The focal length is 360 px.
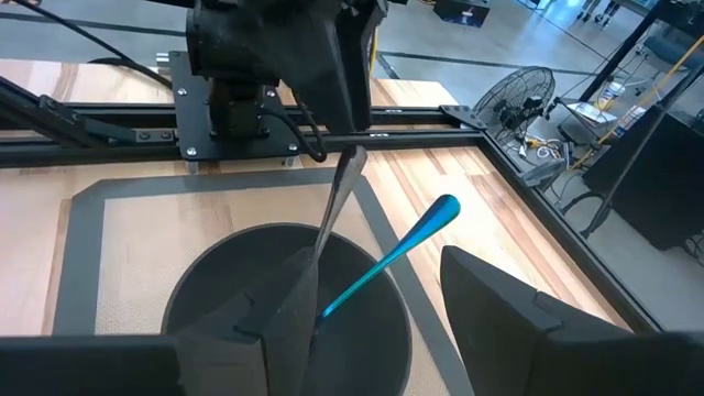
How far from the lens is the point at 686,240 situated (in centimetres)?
188.7

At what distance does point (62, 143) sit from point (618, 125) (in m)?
2.901

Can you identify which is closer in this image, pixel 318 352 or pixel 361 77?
pixel 361 77

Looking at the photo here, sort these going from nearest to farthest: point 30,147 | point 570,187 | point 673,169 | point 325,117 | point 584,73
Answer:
1. point 325,117
2. point 30,147
3. point 673,169
4. point 570,187
5. point 584,73

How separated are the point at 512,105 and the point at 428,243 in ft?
5.685

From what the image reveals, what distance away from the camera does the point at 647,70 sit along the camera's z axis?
3289mm

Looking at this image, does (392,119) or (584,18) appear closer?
(392,119)

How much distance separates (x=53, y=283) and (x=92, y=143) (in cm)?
13.1

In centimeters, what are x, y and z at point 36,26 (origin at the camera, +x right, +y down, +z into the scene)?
(-171.4, -95.6, 194.4)

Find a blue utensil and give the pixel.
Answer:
(384,262)

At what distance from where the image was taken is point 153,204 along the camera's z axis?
334 mm

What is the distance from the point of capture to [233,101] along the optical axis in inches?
13.90

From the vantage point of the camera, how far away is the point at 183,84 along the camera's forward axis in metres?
0.424

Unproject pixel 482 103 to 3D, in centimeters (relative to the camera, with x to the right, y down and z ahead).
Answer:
(68.9, -49.8, 183.0)

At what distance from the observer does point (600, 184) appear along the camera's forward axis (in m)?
2.201

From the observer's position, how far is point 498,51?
359.7 centimetres

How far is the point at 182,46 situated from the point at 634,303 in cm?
254.0

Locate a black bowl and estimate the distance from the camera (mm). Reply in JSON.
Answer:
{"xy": [220, 287], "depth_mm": 244}

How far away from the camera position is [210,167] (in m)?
0.383
